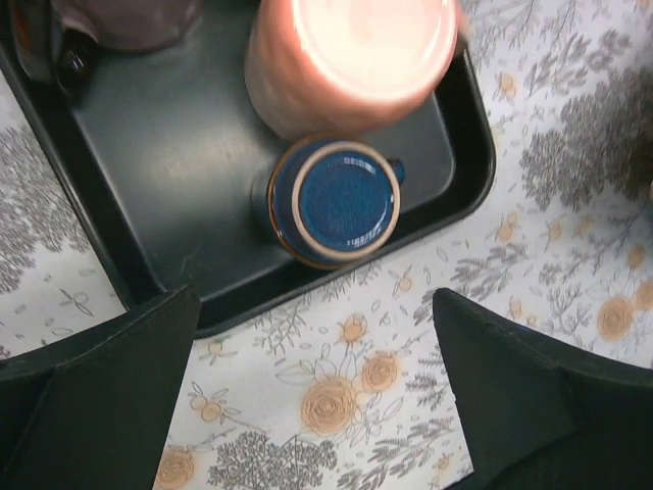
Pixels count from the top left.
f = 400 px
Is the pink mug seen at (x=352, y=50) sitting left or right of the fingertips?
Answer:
Right
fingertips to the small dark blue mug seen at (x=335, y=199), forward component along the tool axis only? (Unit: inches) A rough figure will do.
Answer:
2 inches
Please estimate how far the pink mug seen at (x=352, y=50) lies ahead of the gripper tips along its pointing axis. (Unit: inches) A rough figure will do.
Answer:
3 inches
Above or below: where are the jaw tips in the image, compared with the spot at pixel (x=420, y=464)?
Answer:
Above
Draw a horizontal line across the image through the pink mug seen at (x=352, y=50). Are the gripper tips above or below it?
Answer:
Below
